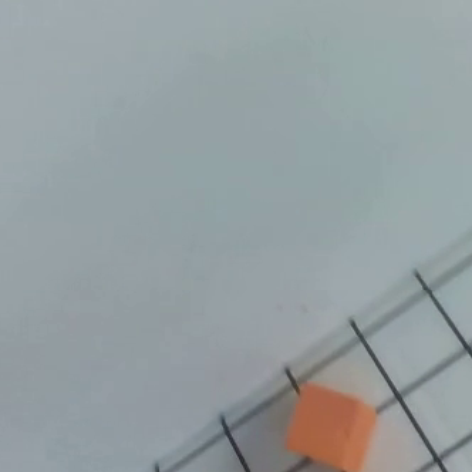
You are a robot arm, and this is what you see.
- check: width of the orange block at <333, 424> < 2.5 cm?
- no
- How far back from the lens is the orange block at <333, 424>?
- ~48.3 cm
